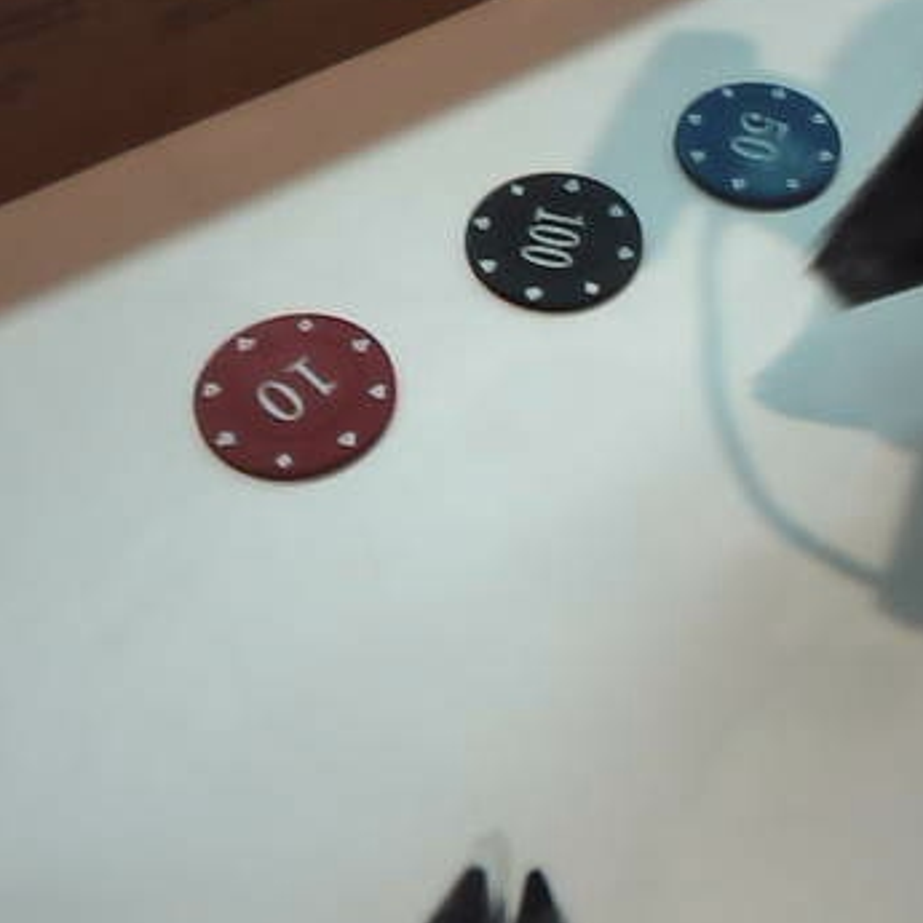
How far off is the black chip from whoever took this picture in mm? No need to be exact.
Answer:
263 millimetres
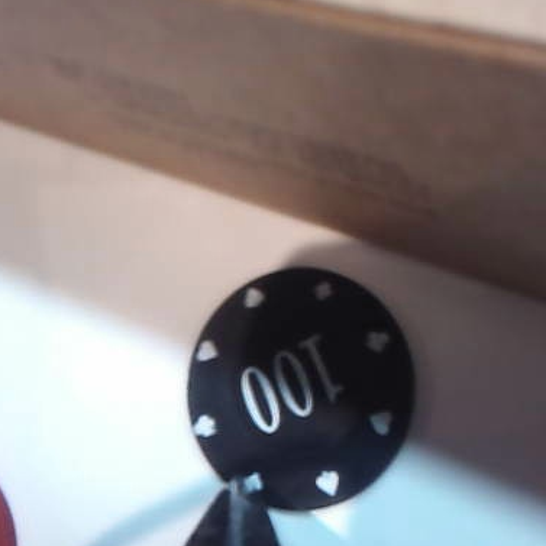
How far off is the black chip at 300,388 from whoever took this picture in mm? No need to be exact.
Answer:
107 millimetres
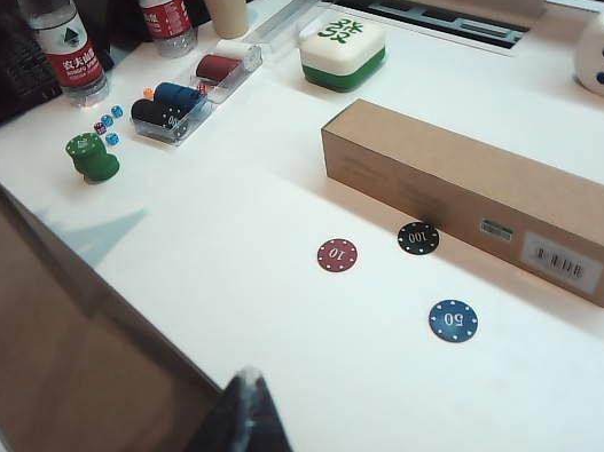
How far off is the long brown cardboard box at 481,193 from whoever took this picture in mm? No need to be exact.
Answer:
441 millimetres
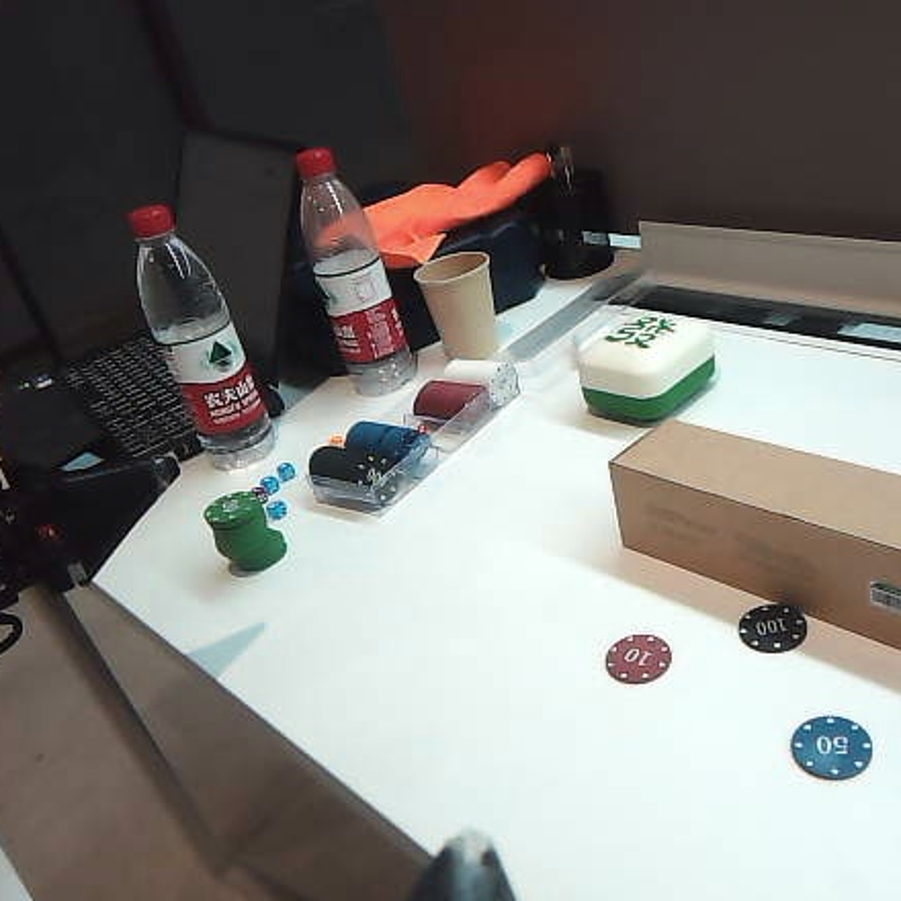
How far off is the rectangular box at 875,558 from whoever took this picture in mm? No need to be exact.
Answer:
487 millimetres
